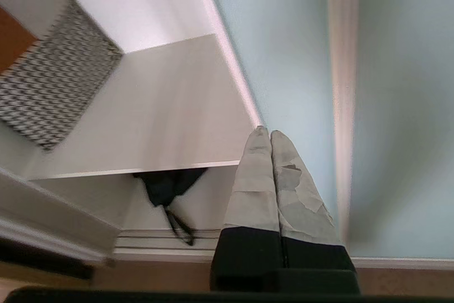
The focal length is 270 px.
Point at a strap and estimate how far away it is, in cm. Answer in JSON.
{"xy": [186, 237], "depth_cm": 101.0}
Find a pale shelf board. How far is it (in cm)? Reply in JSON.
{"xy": [164, 122], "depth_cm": 70.4}
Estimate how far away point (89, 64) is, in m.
0.81
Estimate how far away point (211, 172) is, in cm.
114.2
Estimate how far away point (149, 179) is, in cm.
108.5
